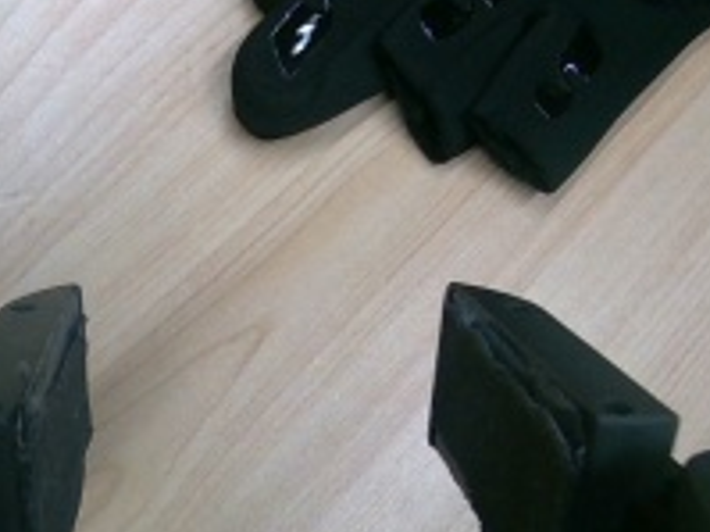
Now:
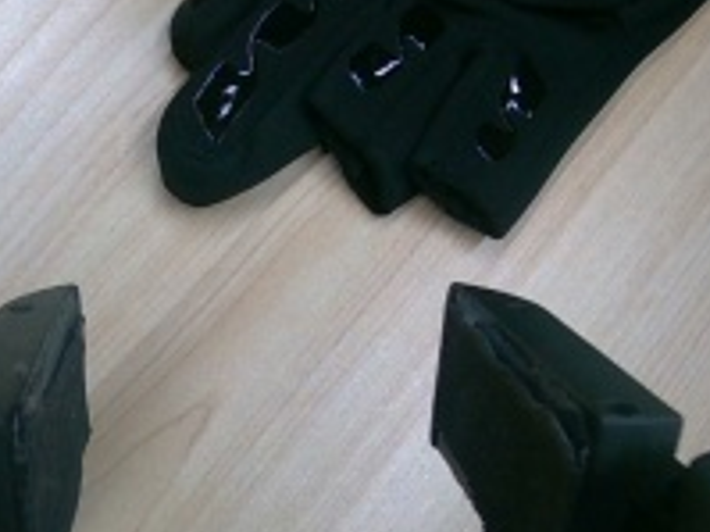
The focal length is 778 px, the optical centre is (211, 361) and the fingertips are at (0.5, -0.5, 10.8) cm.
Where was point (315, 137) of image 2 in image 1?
[382, 82]
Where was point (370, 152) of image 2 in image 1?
[433, 101]
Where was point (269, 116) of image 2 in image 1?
[340, 57]
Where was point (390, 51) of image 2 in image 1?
[459, 6]
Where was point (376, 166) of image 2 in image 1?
[438, 114]
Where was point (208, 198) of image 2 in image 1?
[275, 131]
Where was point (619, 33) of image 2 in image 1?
[675, 9]
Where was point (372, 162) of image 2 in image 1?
[435, 110]
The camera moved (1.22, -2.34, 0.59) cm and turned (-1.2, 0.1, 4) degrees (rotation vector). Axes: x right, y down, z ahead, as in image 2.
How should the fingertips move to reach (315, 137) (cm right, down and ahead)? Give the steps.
Match in image 1: (382, 82)
Lens distortion: small
Corrected for the turn = (382, 82) rotated by (1.2, -0.1, -4) degrees = (361, 52)
Disparity in y = 52 - 137 = -85 px
Pixels from centre = 52 - 361 = -309 px
Depth = (focal length × move down - pixels from centre × move ahead) / disparity = (778 × (-2.34) - (-309) × 0.59) / (-85) = (-1820.52 - (-182.31)) / (-85) = -1638.21 / (-85) = 19.3 cm
Right of the camera = (x - centre x) × depth / focal length = (315 - 211) × 19.3 / 778 = 2.6 cm
Down from the camera = (y - centre y) × depth / focal length = (137 - 361) × 19.3 / 778 = -5.6 cm
From the fingertips = (right, down, depth) - fingertips = (2.6, -5.6, 19.3) - (0.5, -0.5, 10.8) = (2.1, -5.1, 8.5) cm
Between the fingers? no
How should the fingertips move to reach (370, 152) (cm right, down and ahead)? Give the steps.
Match in image 1: (433, 101)
Lens distortion: small
Corrected for the turn = (433, 101) rotated by (1.2, -0.1, -4) degrees = (414, 68)
Disparity in y = 68 - 152 = -84 px
Pixels from centre = 68 - 361 = -293 px
Depth = (focal length × move down - pixels from centre × move ahead) / disparity = (778 × (-2.34) - (-293) × 0.59) / (-84) = (-1820.52 - (-172.87)) / (-84) = -1647.65 / (-84) = 19.6 cm
Right of the camera = (x - centre x) × depth / focal length = (370 - 211) × 19.6 / 778 = 4.0 cm
Down from the camera = (y - centre y) × depth / focal length = (152 - 361) × 19.6 / 778 = -5.3 cm
From the fingertips = (right, down, depth) - fingertips = (4.0, -5.3, 19.6) - (0.5, -0.5, 10.8) = (3.5, -4.8, 8.8) cm
Between the fingers? no
